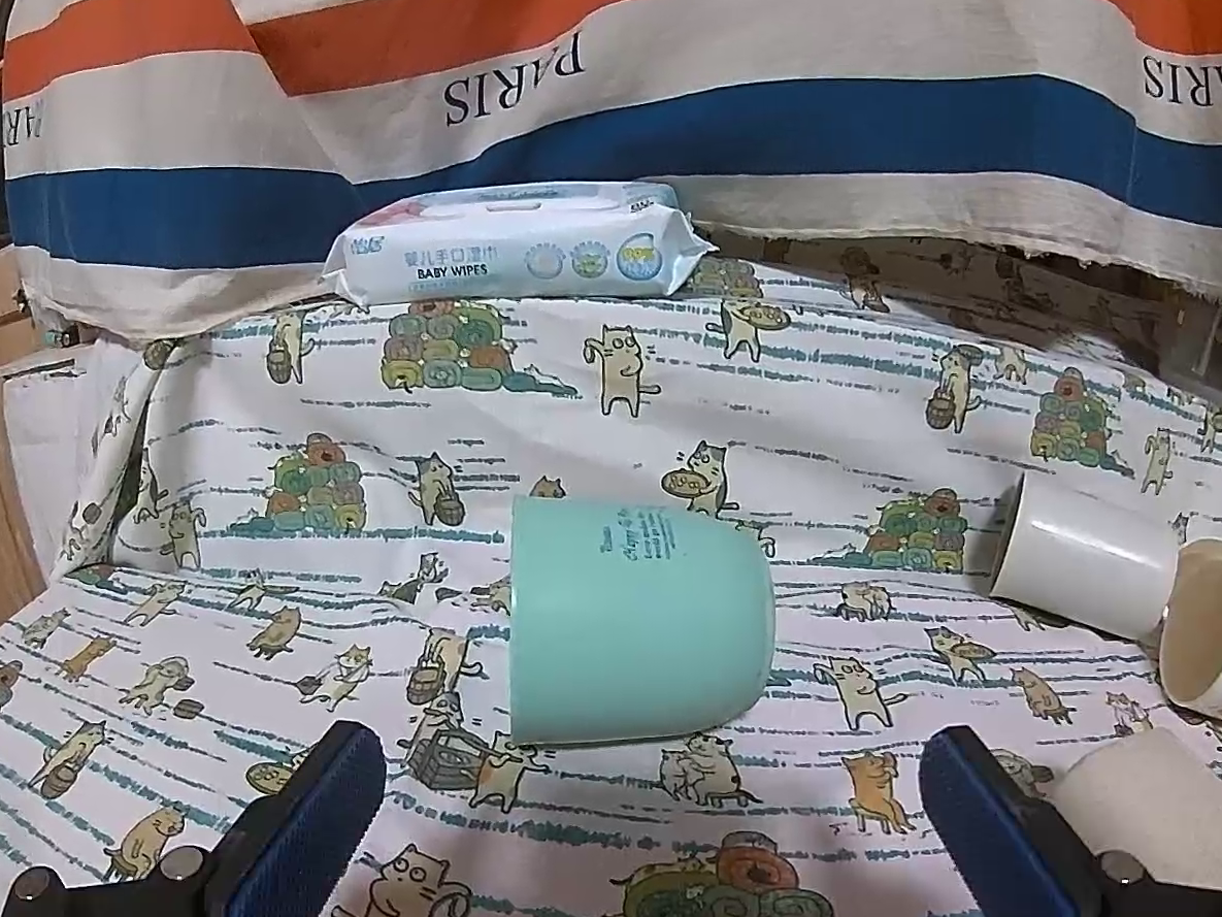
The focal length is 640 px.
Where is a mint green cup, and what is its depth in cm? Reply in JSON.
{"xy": [642, 625], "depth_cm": 19.8}
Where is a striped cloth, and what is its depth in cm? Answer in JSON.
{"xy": [900, 112], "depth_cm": 30.2}
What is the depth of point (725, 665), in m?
0.21
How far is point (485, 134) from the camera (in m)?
0.37
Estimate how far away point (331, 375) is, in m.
0.33
